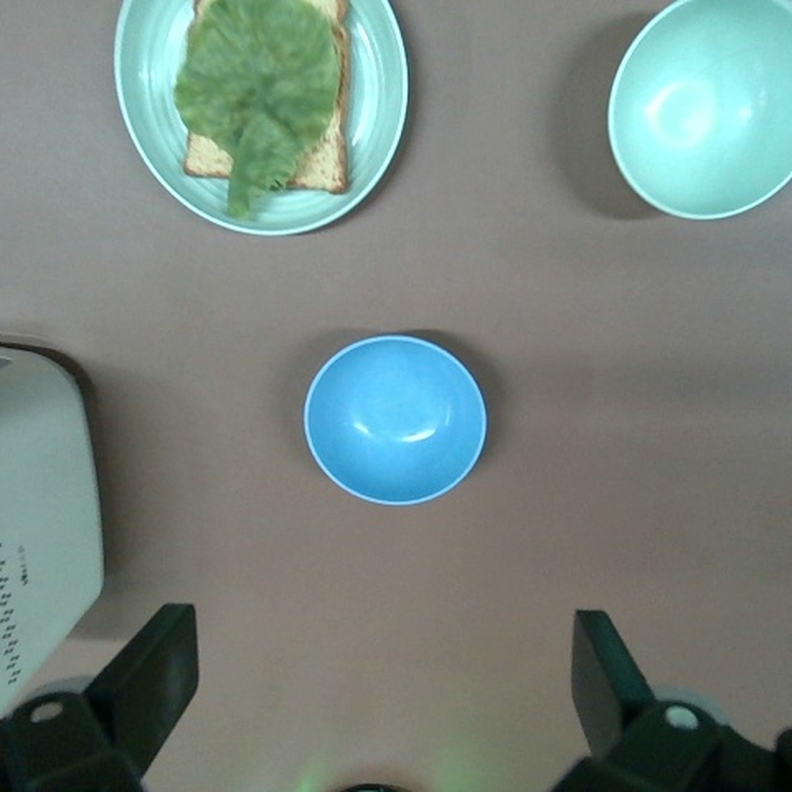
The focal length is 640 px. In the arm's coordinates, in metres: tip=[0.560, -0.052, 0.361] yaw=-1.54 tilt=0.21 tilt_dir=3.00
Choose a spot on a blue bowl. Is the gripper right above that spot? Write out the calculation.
Blue bowl: at (393, 411)
Spot straight below the gripper: (427, 356)
Gap right in the image ~ -0.030 m
Gap up in the image ~ -0.049 m
Image right, in the arm's axes = (cos(yaw), sin(yaw)) = (cos(-1.54), sin(-1.54)) = (0.031, -1.000)
Image up, in the arm's axes = (-sin(yaw), cos(yaw)) = (1.000, 0.031)
Move = gap right * image right + gap up * image up = -0.030 * (0.031, -1.000) + (-0.049) * (1.000, 0.031) = (-0.050, 0.028) m
Goal = tip + move = (0.560, -0.052) + (-0.050, 0.028) = (0.510, -0.024) m
Length of the move = sqrt((-0.050)**2 + 0.028**2) = 0.057 m
Lined up (within 0.02 m)? 0.057 >= 0.02, so no
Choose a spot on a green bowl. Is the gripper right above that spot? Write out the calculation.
Green bowl: at (723, 81)
Spot straight below the gripper: (427, 356)
Gap right in the image ~ 0.205 m
Gap up in the image ~ 0.188 m
Image right, in the arm's axes = (cos(yaw), sin(yaw)) = (cos(-1.54), sin(-1.54)) = (0.031, -1.000)
Image up, in the arm's axes = (-sin(yaw), cos(yaw)) = (1.000, 0.031)
Move = gap right * image right + gap up * image up = 0.205 * (0.031, -1.000) + 0.188 * (1.000, 0.031) = (0.194, -0.199) m
Goal = tip + move = (0.560, -0.052) + (0.194, -0.199) = (0.754, -0.251) m
Length of the move = sqrt(0.194**2 + (-0.199)**2) = 0.278 m
Lined up (within 0.02 m)? 0.278 >= 0.02, so no
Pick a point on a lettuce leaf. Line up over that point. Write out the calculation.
Lettuce leaf: at (258, 83)
Spot straight below the gripper: (427, 356)
Gap right in the image ~ -0.109 m
Gap up in the image ~ 0.192 m
Image right, in the arm's axes = (cos(yaw), sin(yaw)) = (cos(-1.54), sin(-1.54)) = (0.031, -1.000)
Image up, in the arm's axes = (-sin(yaw), cos(yaw)) = (1.000, 0.031)
Move = gap right * image right + gap up * image up = -0.109 * (0.031, -1.000) + 0.192 * (1.000, 0.031) = (0.189, 0.115) m
Goal = tip + move = (0.560, -0.052) + (0.189, 0.115) = (0.749, 0.063) m
Length of the move = sqrt(0.189**2 + 0.115**2) = 0.221 m
Already lined up (within 0.02 m)? 0.221 >= 0.02, so no
